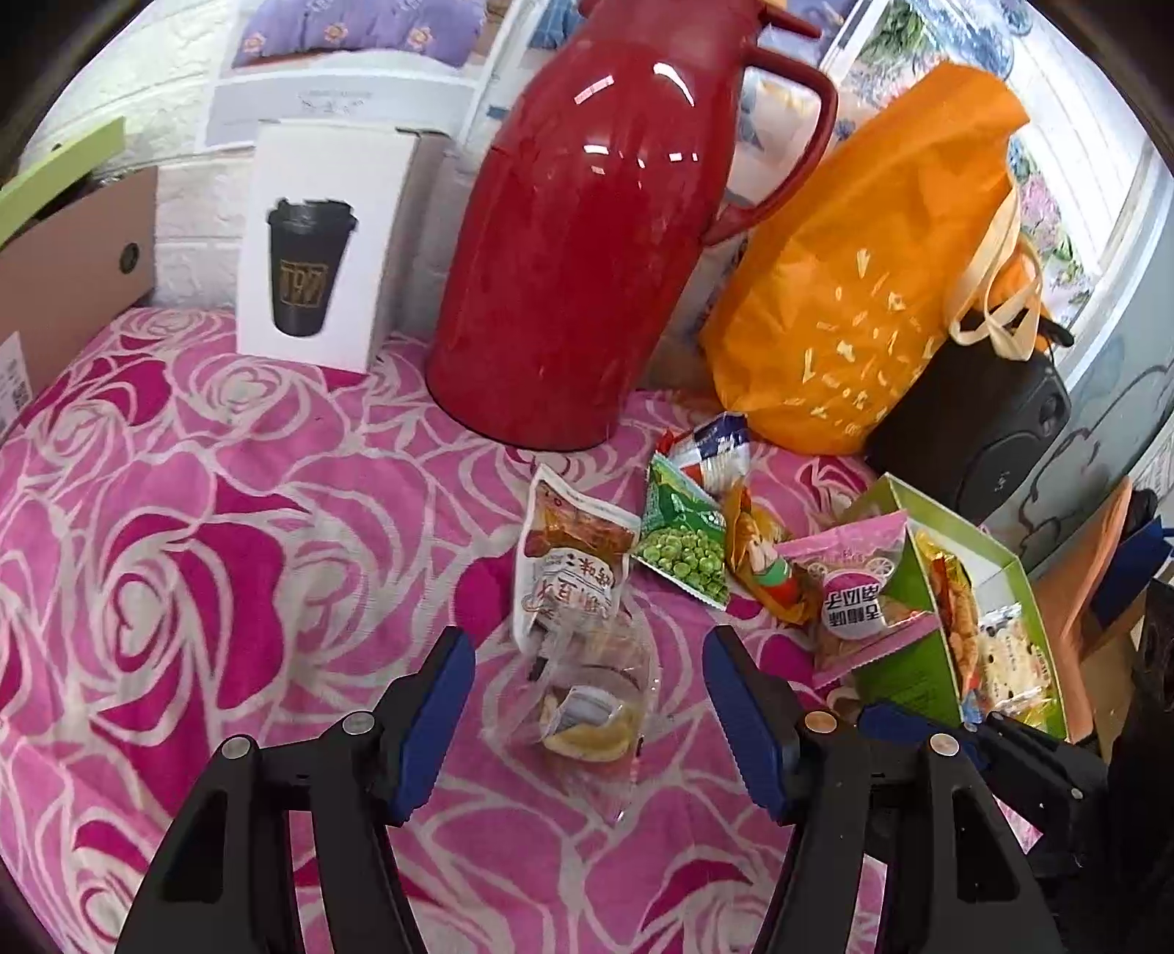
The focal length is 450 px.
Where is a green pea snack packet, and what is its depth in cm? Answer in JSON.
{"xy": [682, 528], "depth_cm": 21.1}
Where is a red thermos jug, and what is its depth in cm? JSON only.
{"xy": [593, 213], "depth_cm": 17.4}
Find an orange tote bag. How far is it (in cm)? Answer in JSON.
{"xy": [850, 286], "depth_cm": 23.0}
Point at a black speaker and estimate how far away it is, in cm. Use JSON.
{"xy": [939, 442], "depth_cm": 31.8}
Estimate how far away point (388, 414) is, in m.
0.22
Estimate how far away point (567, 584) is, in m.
0.17
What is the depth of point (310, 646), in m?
0.13
